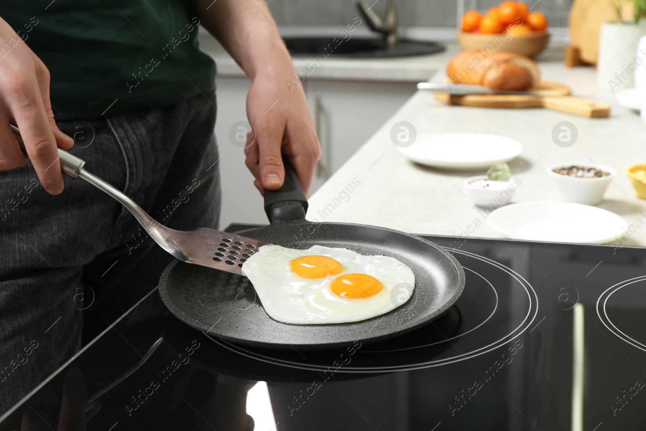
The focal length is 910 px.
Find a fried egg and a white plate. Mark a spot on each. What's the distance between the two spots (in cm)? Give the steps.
Fried egg: pixel (326, 284), depth: about 77.6 cm
White plate: pixel (558, 222), depth: about 97.0 cm
Offset in the image plane: about 25.4 cm
Depth offset = 97.0 - 77.6 = 19.4 cm
Total distance = sqrt(offset in the image plane^2 + depth offset^2) = sqrt(25.4^2 + 19.4^2) = 32.0 cm
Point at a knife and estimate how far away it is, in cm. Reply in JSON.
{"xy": [466, 88], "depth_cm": 155.4}
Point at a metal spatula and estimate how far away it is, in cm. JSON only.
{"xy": [168, 238], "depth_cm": 79.7}
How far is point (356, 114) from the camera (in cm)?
195.1
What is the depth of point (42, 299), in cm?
83.5
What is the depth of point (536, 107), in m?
1.53
